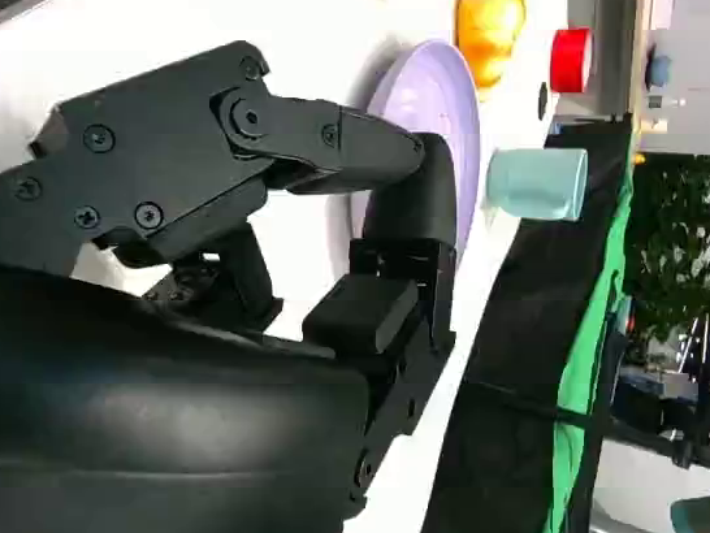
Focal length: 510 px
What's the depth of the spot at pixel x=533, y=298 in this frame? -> 37.7 in
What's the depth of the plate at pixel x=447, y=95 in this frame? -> 15.6 in
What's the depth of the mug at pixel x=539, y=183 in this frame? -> 20.7 in
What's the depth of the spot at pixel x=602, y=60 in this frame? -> 78.3 in
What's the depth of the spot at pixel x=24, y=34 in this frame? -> 6.0 in
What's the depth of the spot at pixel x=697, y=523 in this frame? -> 47.6 in
